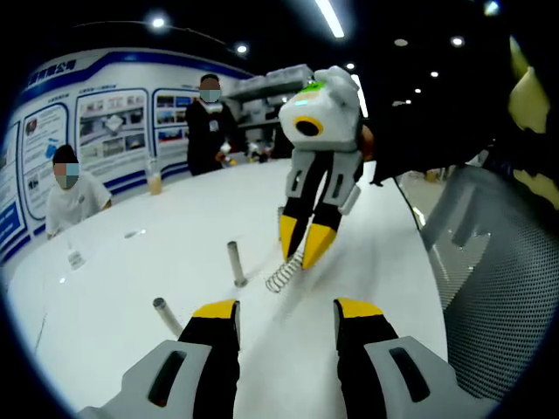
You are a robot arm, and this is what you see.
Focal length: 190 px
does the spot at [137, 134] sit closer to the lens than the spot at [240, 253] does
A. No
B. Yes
A
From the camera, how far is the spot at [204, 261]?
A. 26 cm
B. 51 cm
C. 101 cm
A
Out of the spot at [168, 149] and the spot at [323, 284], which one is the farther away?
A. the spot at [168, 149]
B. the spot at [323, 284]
A
